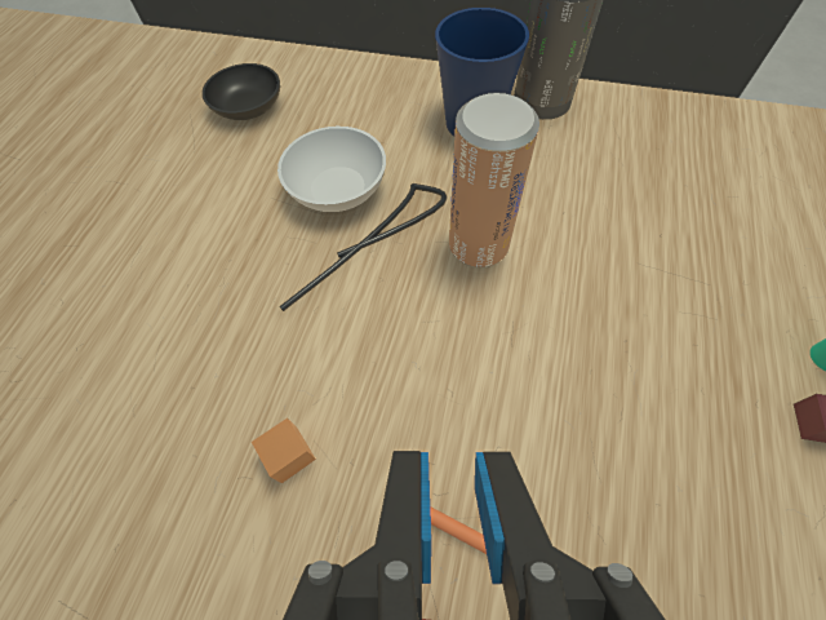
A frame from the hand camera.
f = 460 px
1. How far sideways must you move the gripper to be aligned with the bottle?
Approximately 11.5cm to the right.
2. left/right + up/down from the tool axis to the cup
4.7cm to the right and 22.2cm up should do it.
3. In this picture, how far from the camera is the bottle?
Roughly 42.2cm.
